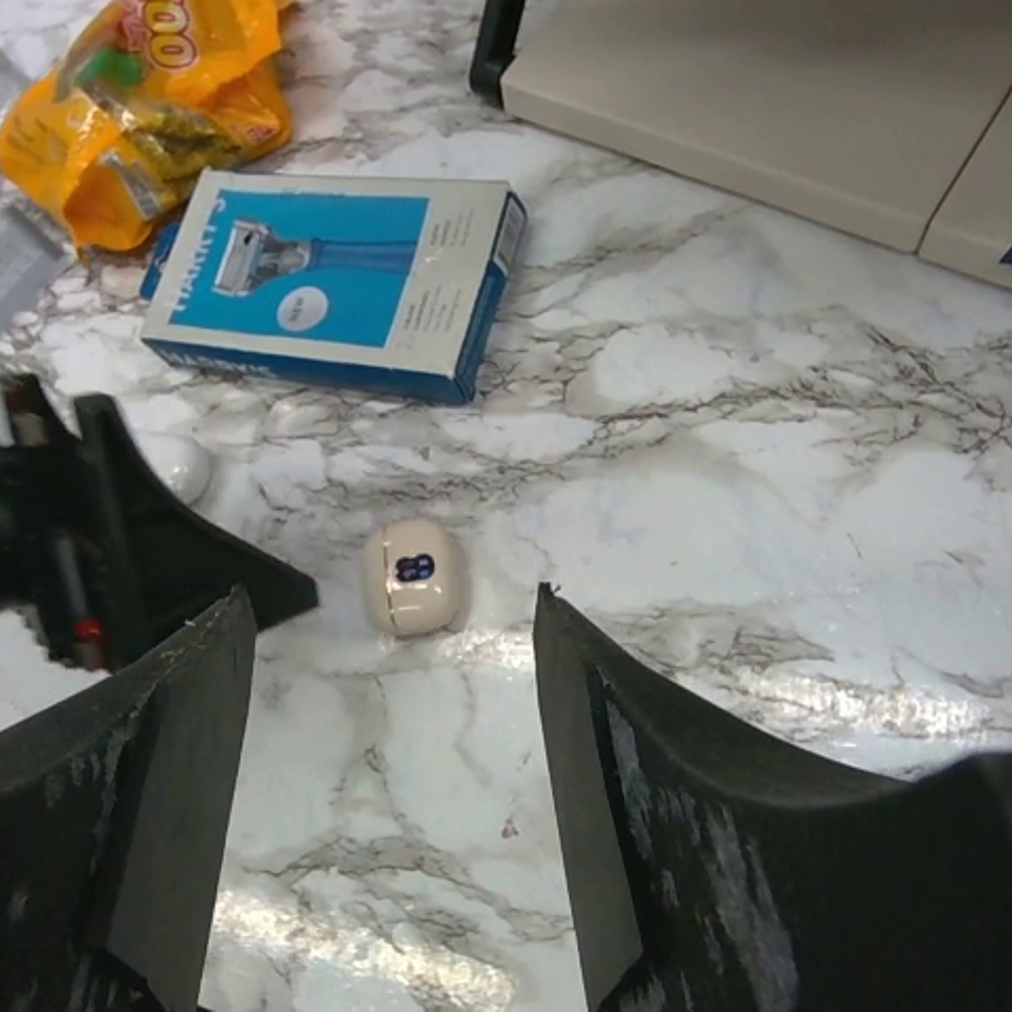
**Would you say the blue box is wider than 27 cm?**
No.

